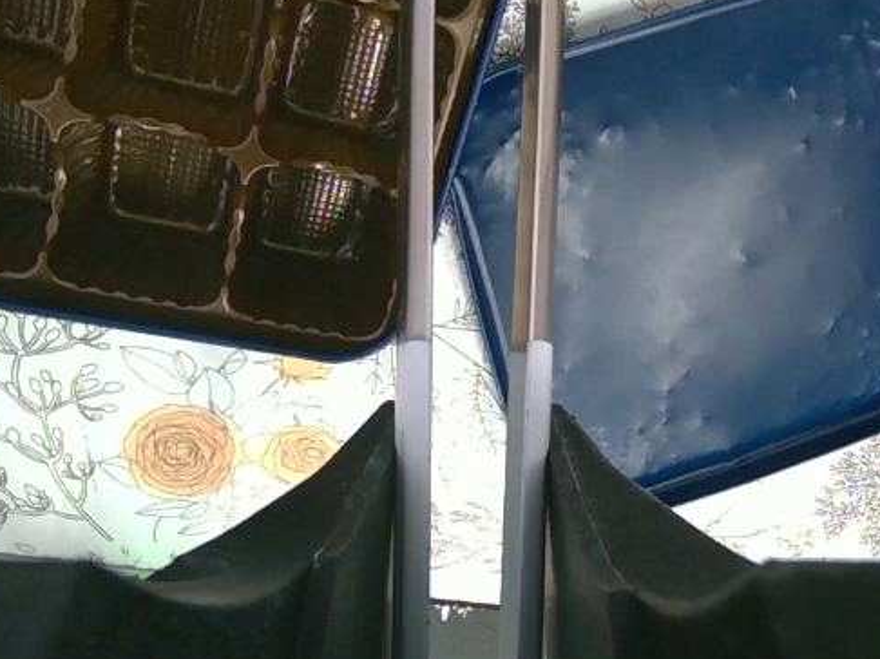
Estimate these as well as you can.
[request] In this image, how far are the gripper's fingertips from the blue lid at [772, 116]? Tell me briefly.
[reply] From the fingertips, the distance to the blue lid at [772, 116] comes to 0.171 meters.
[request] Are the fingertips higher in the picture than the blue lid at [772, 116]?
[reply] No.
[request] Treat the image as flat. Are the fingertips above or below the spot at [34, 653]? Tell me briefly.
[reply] In the image, the fingertips are above the spot at [34, 653].
